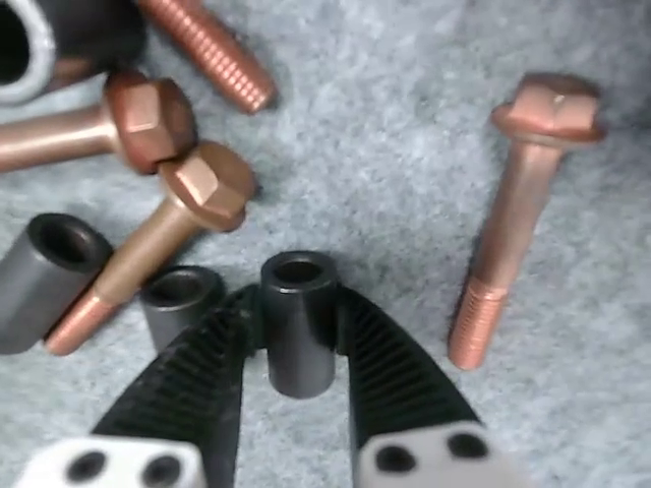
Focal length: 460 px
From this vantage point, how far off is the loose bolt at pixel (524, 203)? 96 mm
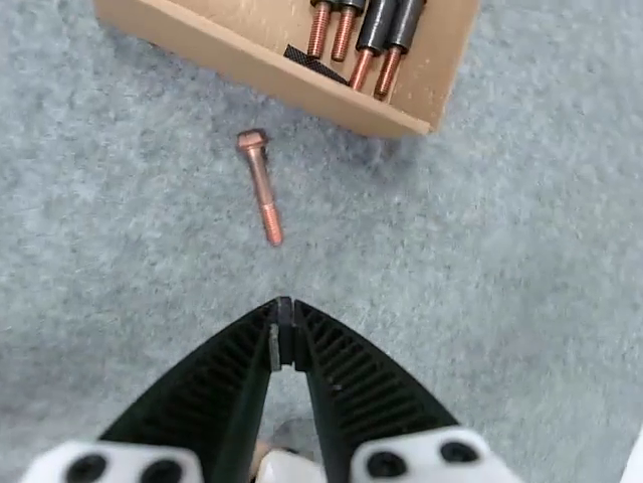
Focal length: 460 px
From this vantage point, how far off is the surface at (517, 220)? 417 mm
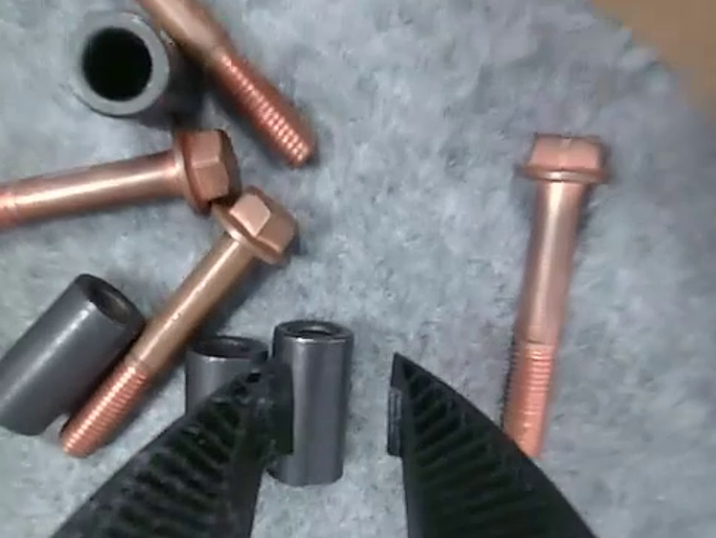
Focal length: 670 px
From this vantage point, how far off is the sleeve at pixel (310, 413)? 139 mm
